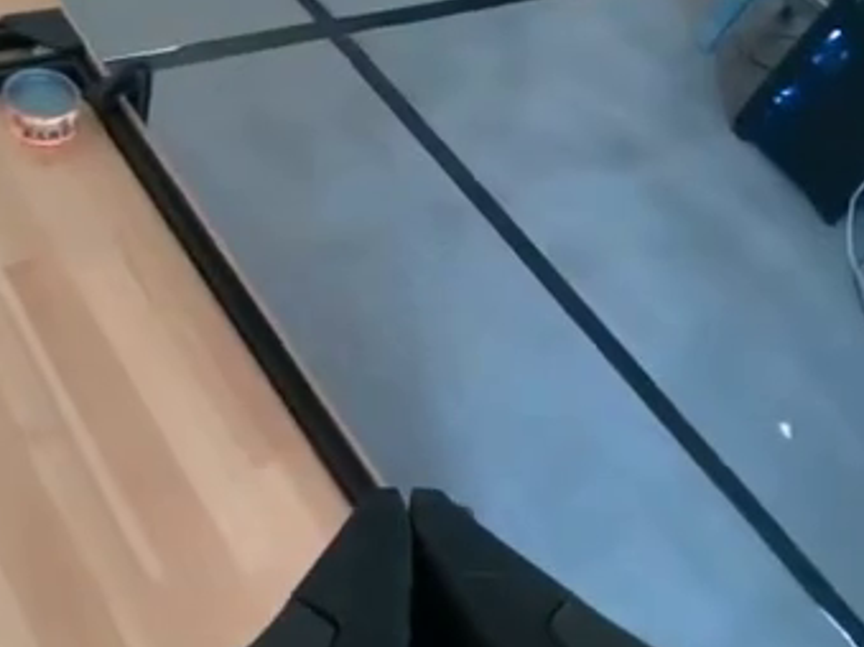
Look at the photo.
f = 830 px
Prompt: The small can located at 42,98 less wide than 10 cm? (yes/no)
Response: yes

